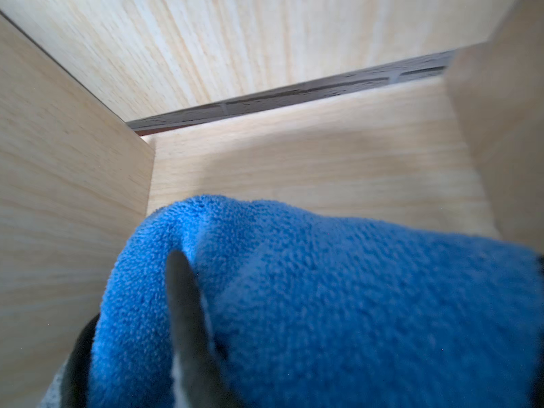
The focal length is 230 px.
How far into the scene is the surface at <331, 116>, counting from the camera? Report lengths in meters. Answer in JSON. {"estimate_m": 0.148}
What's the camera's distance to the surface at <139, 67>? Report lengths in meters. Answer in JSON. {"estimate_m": 0.099}
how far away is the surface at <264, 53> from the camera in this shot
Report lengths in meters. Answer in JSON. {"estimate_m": 0.100}
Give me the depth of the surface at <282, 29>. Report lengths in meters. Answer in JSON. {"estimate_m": 0.091}
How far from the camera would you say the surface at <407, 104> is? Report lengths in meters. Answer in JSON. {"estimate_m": 0.142}
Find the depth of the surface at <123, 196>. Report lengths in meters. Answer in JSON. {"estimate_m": 0.131}
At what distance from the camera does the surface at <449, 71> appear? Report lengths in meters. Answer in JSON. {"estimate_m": 0.135}
